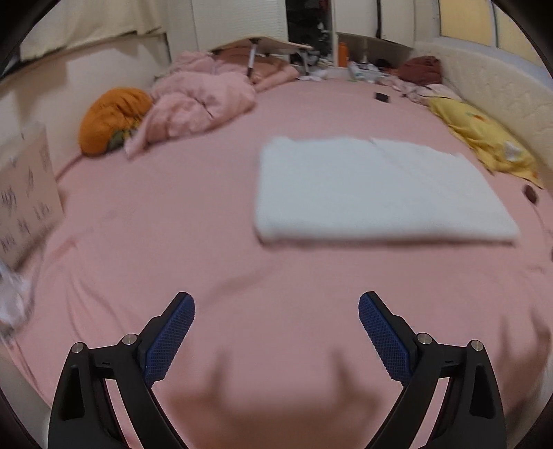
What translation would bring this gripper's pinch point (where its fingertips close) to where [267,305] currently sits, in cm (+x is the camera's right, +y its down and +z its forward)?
(-0.8, 3.4, 6.9)

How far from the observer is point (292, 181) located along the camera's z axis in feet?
0.942

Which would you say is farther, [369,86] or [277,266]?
[369,86]

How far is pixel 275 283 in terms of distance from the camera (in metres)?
0.218

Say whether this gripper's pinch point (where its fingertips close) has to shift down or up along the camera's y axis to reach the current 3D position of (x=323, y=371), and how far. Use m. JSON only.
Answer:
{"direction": "down", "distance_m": 0.081}

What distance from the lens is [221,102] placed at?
51.7 cm

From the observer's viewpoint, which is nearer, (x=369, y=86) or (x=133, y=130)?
(x=133, y=130)

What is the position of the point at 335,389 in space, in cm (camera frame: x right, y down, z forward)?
(4.9, 12.9, 13.8)

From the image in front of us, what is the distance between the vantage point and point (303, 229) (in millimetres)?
248

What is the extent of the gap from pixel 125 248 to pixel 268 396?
10.99 inches

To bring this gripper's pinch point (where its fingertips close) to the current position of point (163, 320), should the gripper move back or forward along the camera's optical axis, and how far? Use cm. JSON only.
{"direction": "back", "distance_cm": 5.1}

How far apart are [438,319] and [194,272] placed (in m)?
0.284

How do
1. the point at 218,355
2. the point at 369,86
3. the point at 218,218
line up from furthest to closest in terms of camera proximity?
the point at 369,86
the point at 218,218
the point at 218,355

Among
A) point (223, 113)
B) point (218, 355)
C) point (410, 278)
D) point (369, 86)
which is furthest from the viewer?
point (369, 86)

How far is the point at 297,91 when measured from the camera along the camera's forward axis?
85.4cm

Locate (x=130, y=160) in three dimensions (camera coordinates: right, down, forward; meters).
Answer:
(-0.427, -0.220, 0.491)

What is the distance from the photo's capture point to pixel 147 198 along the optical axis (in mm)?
344

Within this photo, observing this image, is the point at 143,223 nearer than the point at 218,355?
No

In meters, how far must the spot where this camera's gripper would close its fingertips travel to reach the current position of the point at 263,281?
0.092

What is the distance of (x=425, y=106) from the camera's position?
0.754m

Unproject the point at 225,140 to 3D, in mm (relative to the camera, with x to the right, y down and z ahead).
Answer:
(-127, -238, 485)

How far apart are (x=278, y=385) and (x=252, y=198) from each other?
255mm

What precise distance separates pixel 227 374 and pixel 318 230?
18.3cm

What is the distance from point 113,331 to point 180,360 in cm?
10.0

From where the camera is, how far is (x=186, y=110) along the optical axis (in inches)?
20.40

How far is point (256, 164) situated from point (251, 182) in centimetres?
5.8

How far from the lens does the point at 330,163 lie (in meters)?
0.326
